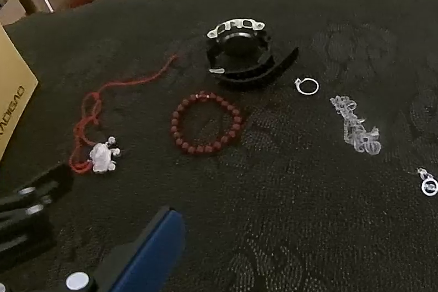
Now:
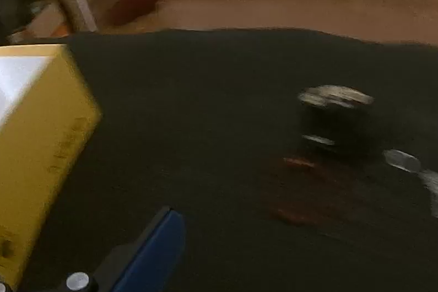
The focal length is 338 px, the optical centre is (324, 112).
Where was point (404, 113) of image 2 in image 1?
[317, 42]
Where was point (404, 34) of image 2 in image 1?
out of view
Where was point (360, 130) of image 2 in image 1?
[261, 58]
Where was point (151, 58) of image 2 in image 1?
[86, 24]
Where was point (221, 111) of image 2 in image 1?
[140, 60]
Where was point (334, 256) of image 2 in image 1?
[234, 186]
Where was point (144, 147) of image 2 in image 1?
[73, 104]
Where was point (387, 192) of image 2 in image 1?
[291, 119]
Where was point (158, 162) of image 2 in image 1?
[84, 115]
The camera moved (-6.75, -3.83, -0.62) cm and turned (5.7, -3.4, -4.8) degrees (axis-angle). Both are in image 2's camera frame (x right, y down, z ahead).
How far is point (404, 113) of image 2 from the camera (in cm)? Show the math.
In image 1: (317, 42)
Lens distortion: small
Without the rotation = (317, 42) rotated by (-5.7, 3.4, 4.8) degrees = (341, 77)
Shift in x = 341 - 404 = -63 px
Pixels from centre = 341 - 324 = 17 px
Depth = (focal length * move right - pixels from centre * move ahead) / shift = (338 * (-6.75) - 17 * (-0.62)) / (-63) = (-2281.5 - (-10.54)) / (-63) = -2270.96 / (-63) = 36.0 cm
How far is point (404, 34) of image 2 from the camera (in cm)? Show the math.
In image 1: out of view, so can't triangulate
Depth by eye ≈ 123.1 cm
